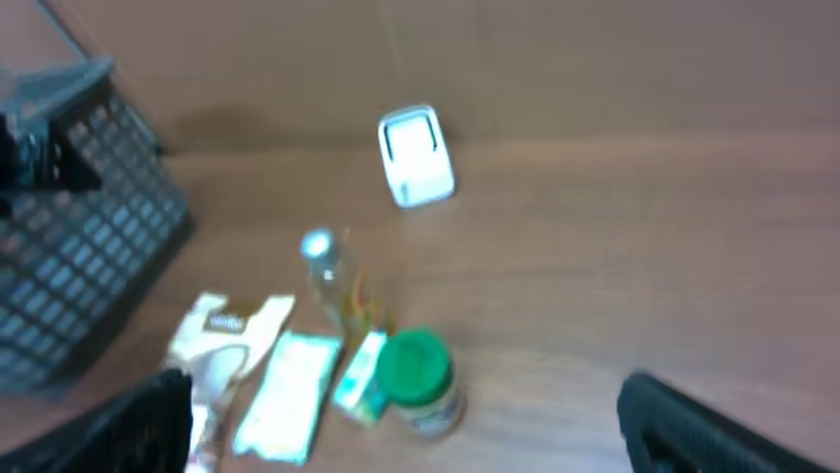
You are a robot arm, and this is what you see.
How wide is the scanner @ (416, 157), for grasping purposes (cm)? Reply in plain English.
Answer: The real-world width of the scanner @ (416, 157) is close to 9.3 cm.
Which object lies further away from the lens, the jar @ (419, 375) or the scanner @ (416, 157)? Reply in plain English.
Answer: Seen from the camera, of the jar @ (419, 375) and the scanner @ (416, 157) the further one is the scanner.
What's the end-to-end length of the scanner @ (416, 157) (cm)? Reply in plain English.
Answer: The estimated length of the scanner @ (416, 157) is 14.7 cm.
